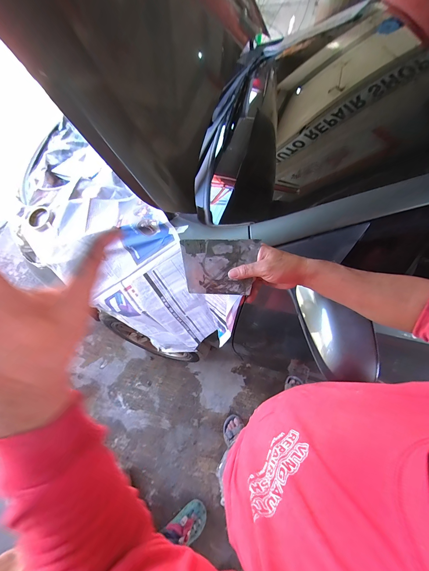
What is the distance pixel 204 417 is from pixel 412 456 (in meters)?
1.263

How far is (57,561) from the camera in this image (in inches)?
7.62

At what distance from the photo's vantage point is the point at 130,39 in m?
1.311

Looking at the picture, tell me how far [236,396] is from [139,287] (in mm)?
908

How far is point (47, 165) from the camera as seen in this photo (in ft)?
3.705

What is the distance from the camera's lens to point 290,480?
0.244 meters

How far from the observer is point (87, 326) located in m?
1.509

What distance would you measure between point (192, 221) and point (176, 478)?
120.7 centimetres

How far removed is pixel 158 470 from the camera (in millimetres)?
1201

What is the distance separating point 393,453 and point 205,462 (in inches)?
49.42

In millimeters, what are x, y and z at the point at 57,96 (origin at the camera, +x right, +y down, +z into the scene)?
(-292, -352, 467)

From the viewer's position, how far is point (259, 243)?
0.438 m

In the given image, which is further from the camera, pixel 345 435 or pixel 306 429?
pixel 306 429

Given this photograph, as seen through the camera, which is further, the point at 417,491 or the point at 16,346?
the point at 417,491

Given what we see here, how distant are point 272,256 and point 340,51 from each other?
2.236 metres

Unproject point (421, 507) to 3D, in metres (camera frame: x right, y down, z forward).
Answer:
(0.131, 0.140, 0.158)

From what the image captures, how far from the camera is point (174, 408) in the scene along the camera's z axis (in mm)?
1324

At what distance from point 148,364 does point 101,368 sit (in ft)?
0.854

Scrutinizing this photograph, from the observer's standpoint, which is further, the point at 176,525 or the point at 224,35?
the point at 224,35

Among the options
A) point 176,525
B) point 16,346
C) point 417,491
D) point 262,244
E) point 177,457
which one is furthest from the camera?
point 177,457

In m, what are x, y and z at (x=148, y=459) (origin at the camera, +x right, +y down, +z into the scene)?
(-0.322, 0.851, 1.221)

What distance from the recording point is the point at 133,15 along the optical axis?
1.219 metres

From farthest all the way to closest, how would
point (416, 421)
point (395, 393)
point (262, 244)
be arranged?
point (262, 244) > point (395, 393) > point (416, 421)
